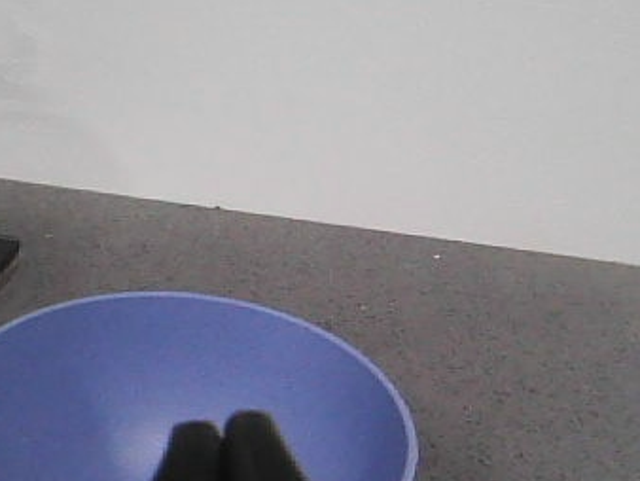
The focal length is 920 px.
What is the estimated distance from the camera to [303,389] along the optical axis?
1.123ft

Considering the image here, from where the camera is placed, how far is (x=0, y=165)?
0.629 metres

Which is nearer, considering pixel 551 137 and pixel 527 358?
pixel 527 358

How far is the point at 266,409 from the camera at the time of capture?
0.348 meters

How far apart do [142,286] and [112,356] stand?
168mm

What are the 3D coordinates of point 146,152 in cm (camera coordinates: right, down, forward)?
(-11.8, -6.0, 62.5)

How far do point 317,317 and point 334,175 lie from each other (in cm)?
15.1

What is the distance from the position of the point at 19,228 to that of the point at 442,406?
0.280 meters

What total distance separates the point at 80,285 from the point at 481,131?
0.281m

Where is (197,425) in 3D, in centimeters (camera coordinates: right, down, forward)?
(-1.5, 2.2, 11.0)

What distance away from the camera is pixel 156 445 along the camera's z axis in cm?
35.4

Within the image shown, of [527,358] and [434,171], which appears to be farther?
[434,171]

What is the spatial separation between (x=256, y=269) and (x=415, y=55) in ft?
0.574

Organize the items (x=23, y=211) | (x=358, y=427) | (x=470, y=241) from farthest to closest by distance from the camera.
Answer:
1. (x=470, y=241)
2. (x=23, y=211)
3. (x=358, y=427)

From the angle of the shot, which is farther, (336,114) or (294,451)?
(336,114)

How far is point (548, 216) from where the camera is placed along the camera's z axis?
63.8 cm

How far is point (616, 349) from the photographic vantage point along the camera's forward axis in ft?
1.719

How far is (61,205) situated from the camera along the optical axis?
59.8cm

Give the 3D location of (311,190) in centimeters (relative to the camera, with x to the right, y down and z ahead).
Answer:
(-0.6, -3.4, 63.8)

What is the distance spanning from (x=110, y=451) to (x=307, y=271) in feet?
0.760

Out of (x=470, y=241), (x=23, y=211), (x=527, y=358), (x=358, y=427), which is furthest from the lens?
(x=470, y=241)

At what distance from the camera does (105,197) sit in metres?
0.618

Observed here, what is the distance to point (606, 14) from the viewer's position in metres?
0.584
